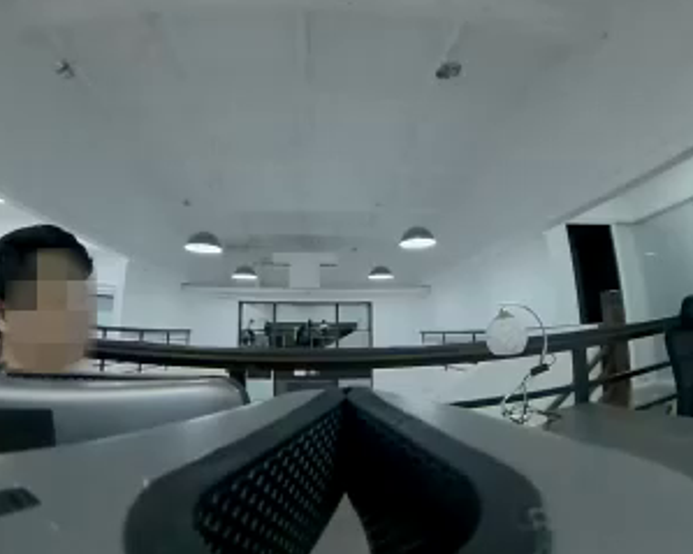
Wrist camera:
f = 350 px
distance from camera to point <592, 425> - 92.3cm
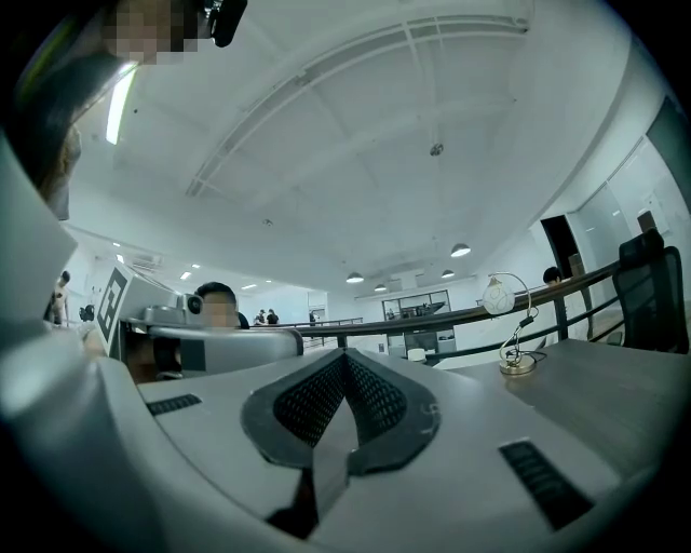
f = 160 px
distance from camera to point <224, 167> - 215.4cm
